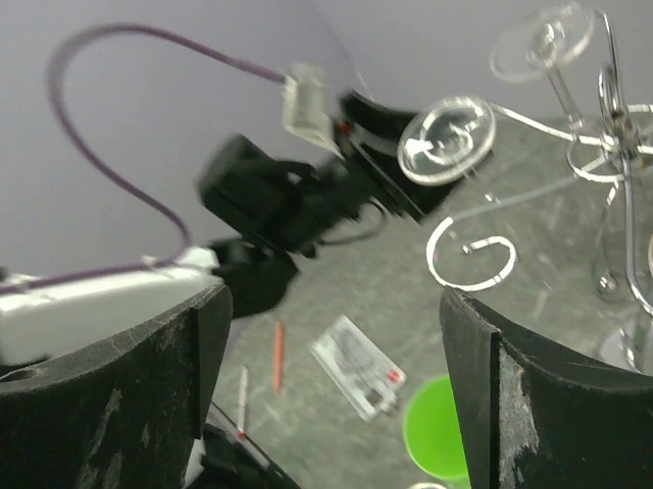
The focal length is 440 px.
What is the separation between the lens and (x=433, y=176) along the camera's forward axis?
0.925 ft

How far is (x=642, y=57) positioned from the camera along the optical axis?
22.66 inches

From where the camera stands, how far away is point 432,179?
28.0 centimetres

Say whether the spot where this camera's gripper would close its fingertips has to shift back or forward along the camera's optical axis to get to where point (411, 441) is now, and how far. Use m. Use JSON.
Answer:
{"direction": "forward", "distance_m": 0.216}

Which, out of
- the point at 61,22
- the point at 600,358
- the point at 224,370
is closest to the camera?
the point at 600,358

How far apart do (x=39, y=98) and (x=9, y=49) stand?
0.066 m

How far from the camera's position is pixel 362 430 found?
589 mm

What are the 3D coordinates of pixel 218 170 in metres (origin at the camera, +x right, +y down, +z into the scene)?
(-0.092, -0.064, 0.388)

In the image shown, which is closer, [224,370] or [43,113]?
[43,113]

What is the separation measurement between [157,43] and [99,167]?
0.221 m

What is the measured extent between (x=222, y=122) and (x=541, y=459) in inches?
31.95

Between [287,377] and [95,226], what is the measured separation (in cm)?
38.4

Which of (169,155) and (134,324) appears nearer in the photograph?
(134,324)

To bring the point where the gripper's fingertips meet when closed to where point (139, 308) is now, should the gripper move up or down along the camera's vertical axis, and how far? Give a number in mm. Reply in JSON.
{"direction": "down", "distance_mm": 36}

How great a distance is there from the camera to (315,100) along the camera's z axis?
1.125 feet

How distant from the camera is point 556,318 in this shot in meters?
0.524

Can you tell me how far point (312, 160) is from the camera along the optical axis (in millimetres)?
939

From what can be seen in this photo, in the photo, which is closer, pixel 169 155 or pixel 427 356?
pixel 427 356

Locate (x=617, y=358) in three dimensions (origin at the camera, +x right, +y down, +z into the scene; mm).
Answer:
(305, 119, 443)

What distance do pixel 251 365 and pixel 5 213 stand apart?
0.438m

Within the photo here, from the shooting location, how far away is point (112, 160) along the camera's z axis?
0.707 m

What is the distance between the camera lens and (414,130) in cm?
31.5

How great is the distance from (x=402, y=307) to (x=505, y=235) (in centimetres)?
18.9

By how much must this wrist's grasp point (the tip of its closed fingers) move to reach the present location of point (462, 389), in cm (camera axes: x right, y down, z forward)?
(3.3, 2.1, -3.3)

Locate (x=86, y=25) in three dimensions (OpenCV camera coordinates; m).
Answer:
(-0.349, -0.319, 0.659)

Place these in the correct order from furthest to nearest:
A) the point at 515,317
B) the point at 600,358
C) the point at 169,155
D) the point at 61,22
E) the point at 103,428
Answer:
the point at 169,155 → the point at 61,22 → the point at 515,317 → the point at 600,358 → the point at 103,428

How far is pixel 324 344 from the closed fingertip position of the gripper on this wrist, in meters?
0.590
